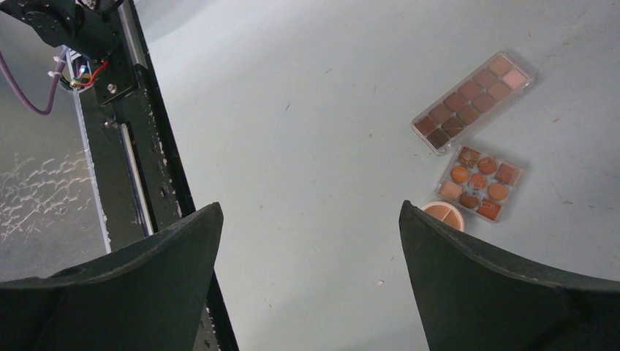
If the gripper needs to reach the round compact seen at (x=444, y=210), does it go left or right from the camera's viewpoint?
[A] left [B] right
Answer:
B
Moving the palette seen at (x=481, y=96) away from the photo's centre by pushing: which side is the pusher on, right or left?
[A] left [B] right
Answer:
A
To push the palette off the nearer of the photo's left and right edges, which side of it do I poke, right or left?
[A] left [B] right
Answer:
A
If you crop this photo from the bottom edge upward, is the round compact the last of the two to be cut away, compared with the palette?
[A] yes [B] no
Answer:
B
